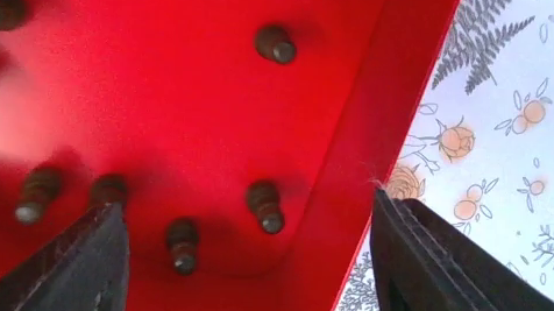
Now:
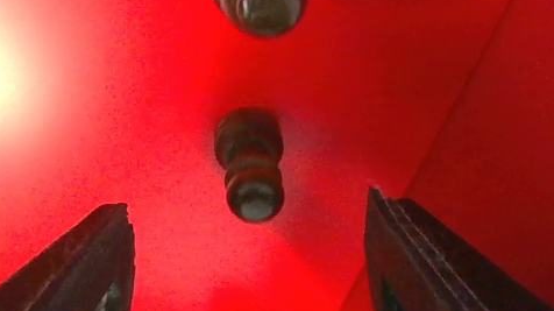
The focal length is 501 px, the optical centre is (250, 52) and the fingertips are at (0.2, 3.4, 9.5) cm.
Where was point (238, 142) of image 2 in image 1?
[269, 31]
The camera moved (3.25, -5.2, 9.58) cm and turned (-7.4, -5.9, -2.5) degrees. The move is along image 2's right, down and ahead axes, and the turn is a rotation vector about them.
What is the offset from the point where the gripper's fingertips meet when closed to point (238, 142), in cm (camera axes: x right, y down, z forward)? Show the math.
In image 1: (269, 31)
Lens distortion: small
Without the rotation = (269, 31) rotated by (7.4, 5.9, 2.5) degrees = (324, -33)
Disparity in y = -33 − 142 = -175 px
Pixels from centre = -33 − 52 = -85 px
Depth = (focal length × move down − pixels from centre × move ahead) ÷ disparity = (501 × (-5.2) − (-85) × 9.58) ÷ (-175) = (-2605.2 − (-814.3)) ÷ (-175) = -1790.9 ÷ (-175) = 10.2 cm
Right of the camera = (x − centre x) × depth ÷ focal length = (238 − 250) × 10.2 ÷ 501 = -0.2 cm
Down from the camera = (y − centre y) × depth ÷ focal length = (142 − 52) × 10.2 ÷ 501 = 1.8 cm
From the fingertips = (right, down, depth) − fingertips = (-0.2, 1.8, 10.2) − (0.2, 3.4, 9.5) = (-0.4, -1.6, 0.7) cm
Between the fingers? maybe
